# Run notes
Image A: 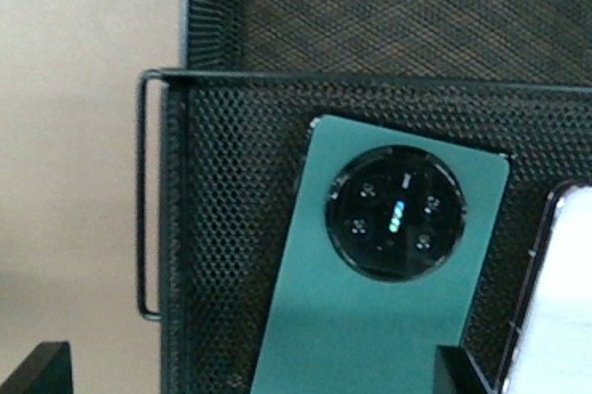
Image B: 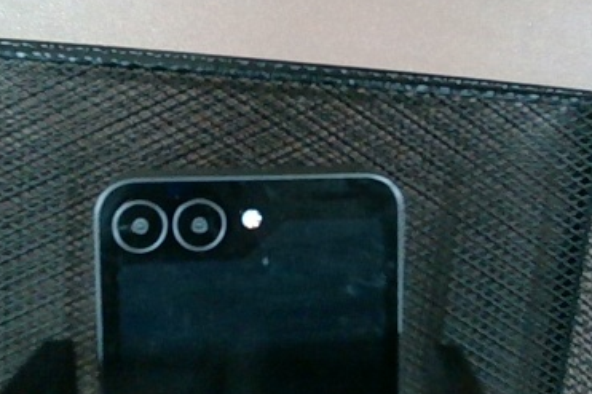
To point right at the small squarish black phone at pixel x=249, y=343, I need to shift 1 millimetre left and 12 millimetres up.
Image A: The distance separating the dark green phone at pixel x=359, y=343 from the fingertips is 63 millimetres.
